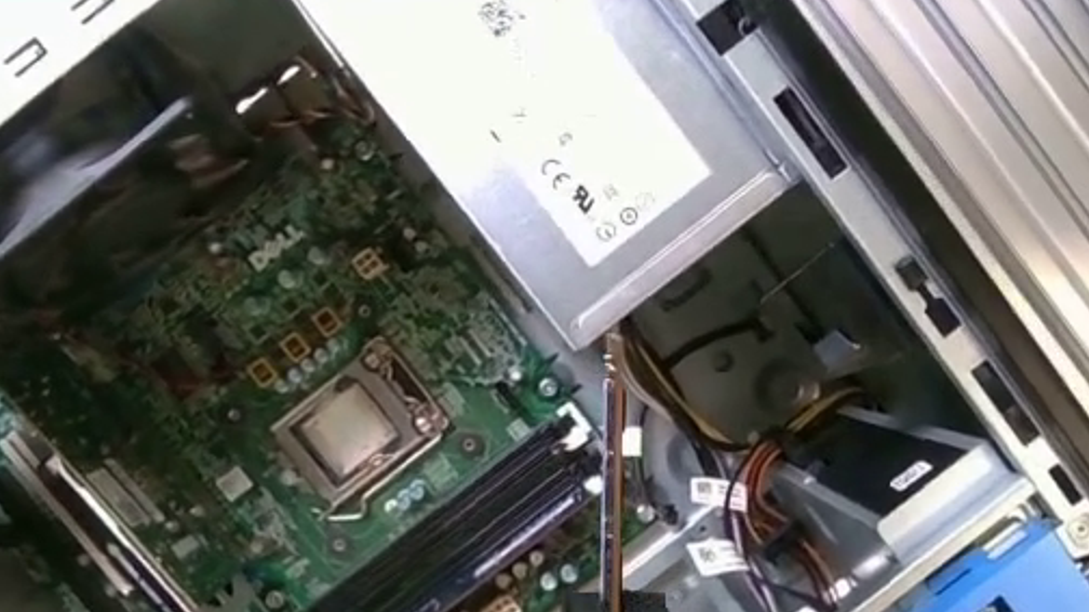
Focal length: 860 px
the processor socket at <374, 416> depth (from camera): 0.380 meters
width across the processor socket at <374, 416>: 0.067 meters
